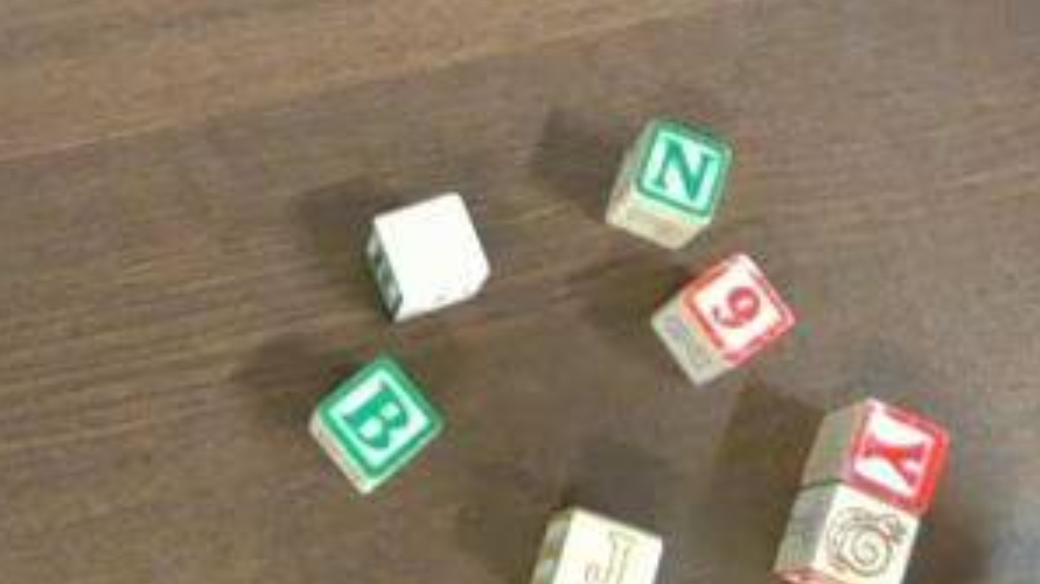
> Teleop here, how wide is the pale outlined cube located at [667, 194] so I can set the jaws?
0.035 m.
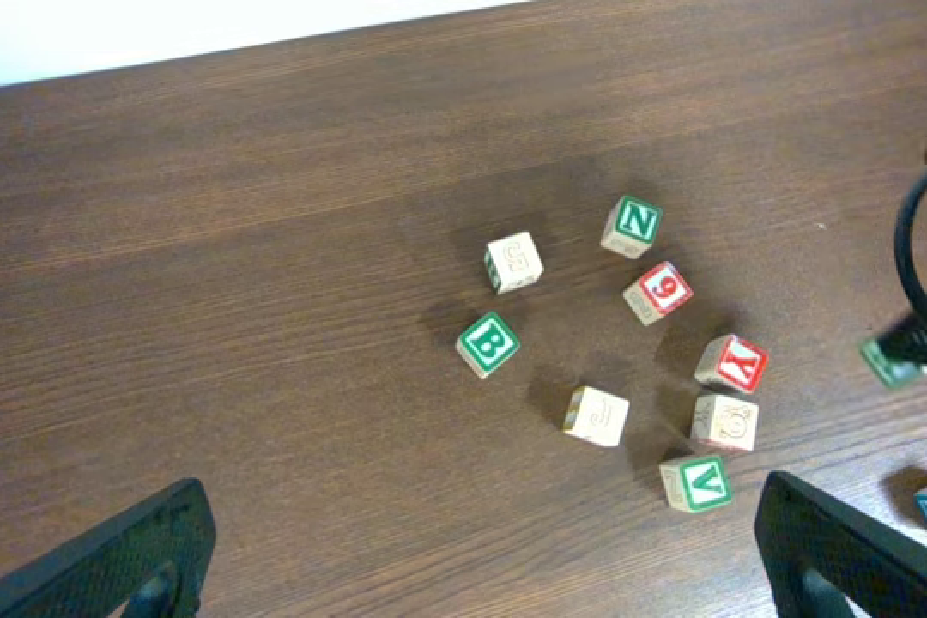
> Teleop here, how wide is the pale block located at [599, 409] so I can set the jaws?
0.037 m.
